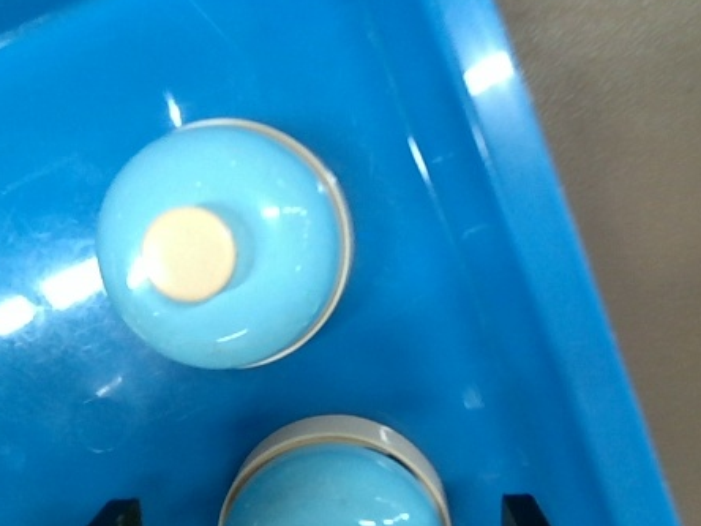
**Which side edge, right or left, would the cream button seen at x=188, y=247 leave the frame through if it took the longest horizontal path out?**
right

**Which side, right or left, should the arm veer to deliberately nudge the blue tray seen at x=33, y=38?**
left

